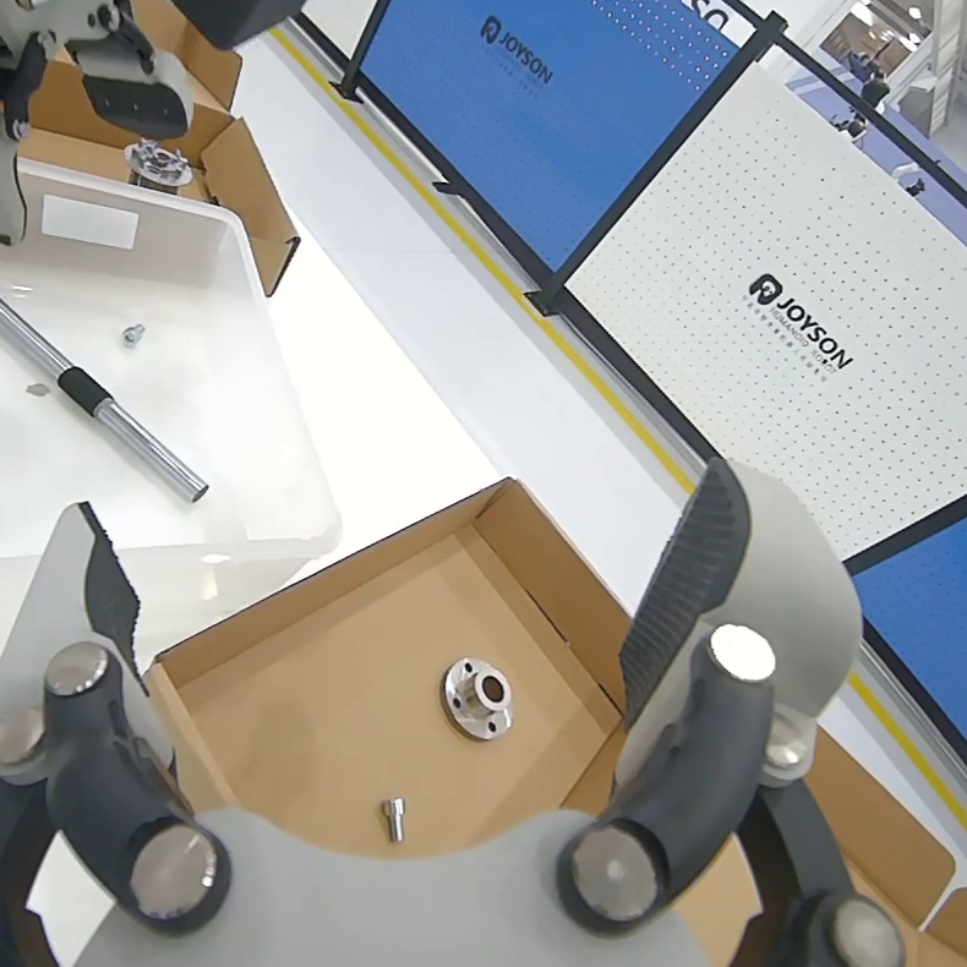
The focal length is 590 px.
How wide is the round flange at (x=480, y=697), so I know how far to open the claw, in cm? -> 5 cm or so.
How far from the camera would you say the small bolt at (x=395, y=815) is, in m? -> It's 0.31 m away.
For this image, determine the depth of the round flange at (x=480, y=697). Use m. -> Its depth is about 0.37 m.
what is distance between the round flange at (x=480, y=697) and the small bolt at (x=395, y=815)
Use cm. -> Roughly 9 cm in a straight line.
